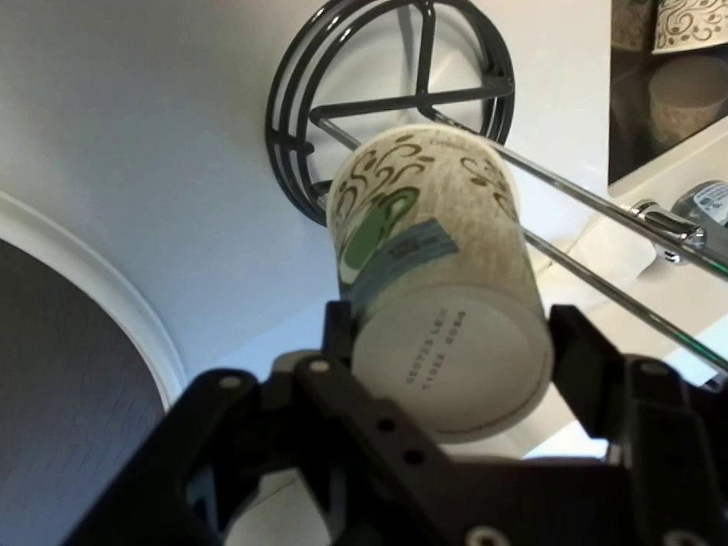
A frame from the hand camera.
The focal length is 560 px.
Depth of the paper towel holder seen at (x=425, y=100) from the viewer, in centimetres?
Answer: That's 33.4 centimetres.
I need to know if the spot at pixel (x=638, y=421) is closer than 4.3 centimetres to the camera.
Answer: no
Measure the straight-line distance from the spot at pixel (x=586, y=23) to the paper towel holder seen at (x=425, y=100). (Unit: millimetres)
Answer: Around 148 millimetres.
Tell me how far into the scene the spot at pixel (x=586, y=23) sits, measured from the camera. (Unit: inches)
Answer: It's roughly 15.4 inches from the lens.
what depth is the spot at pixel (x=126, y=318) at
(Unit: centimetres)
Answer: 31.8 centimetres or so.
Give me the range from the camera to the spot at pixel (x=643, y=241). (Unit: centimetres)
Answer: About 50.2 centimetres from the camera.
